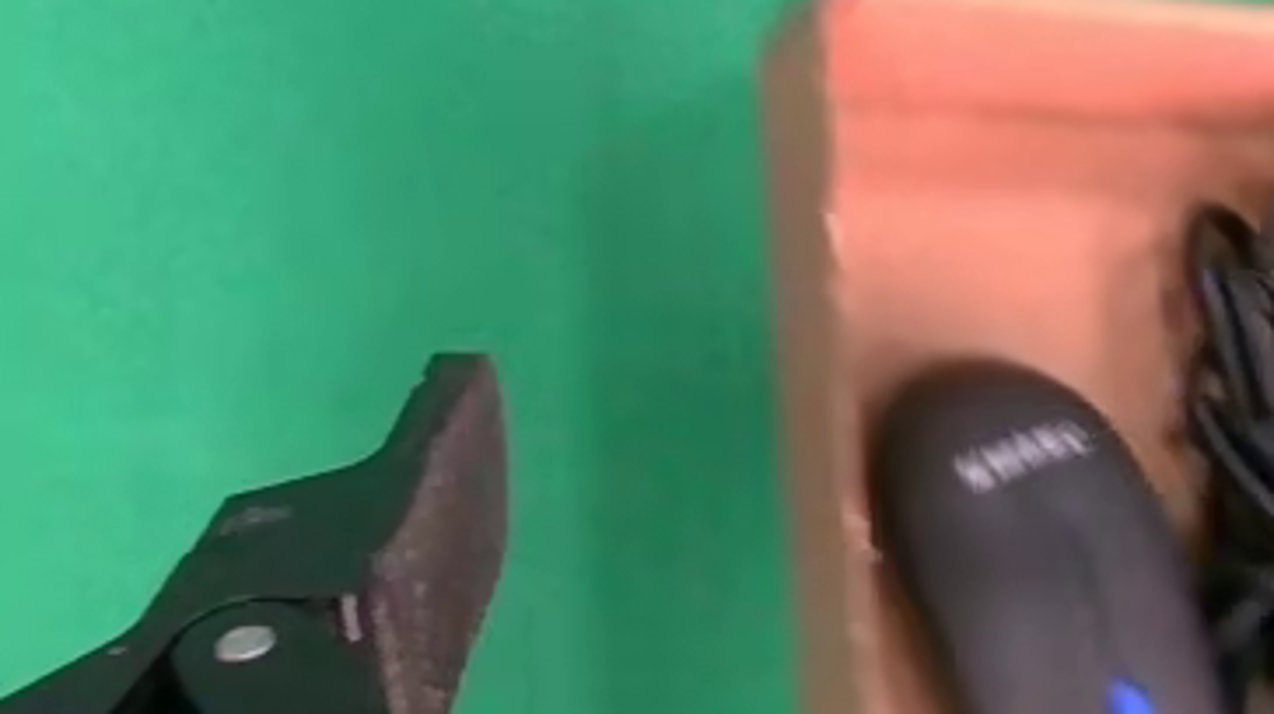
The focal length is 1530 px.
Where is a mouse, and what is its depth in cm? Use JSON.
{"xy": [1020, 519], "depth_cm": 30.2}
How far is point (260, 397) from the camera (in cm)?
29.3
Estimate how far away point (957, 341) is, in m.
0.344
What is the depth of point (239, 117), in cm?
30.8
